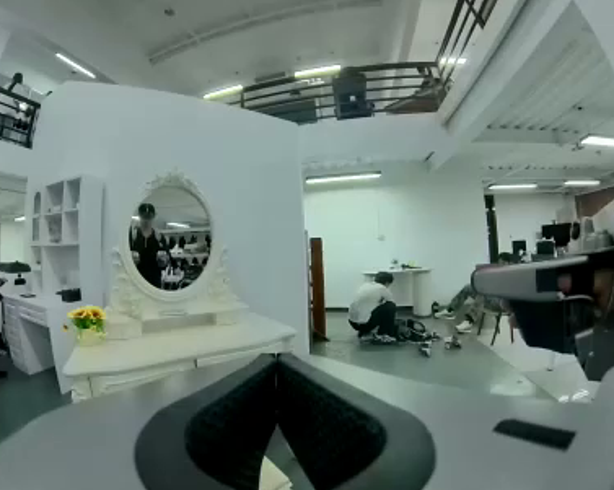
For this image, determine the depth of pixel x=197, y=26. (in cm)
371.3 cm

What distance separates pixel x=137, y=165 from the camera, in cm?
173.1 cm

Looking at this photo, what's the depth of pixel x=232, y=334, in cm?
106.6 cm

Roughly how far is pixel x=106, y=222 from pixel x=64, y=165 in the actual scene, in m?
1.054 m

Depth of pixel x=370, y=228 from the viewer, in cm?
409.2 cm

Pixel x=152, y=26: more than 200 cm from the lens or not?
yes

